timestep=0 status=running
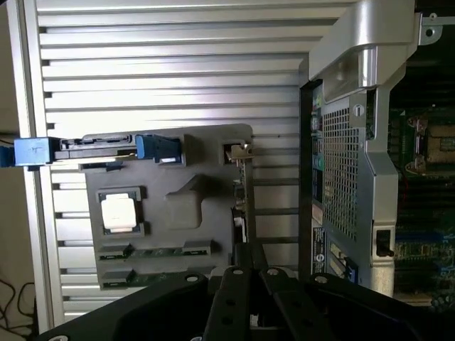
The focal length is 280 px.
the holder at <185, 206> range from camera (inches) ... 8.7
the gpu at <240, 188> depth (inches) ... 11.8
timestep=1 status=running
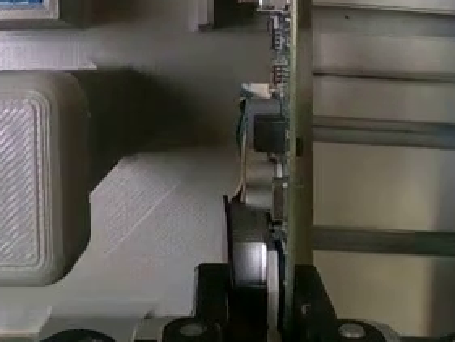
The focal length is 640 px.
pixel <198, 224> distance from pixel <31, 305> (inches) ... 2.6
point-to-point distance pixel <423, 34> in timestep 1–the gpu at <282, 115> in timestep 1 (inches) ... 3.9
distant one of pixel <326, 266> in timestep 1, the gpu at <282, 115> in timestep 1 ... pixel <326, 266> in timestep 1
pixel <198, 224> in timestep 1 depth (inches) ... 8.9
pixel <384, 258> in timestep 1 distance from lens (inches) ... 9.4
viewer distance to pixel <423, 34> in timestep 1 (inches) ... 8.9
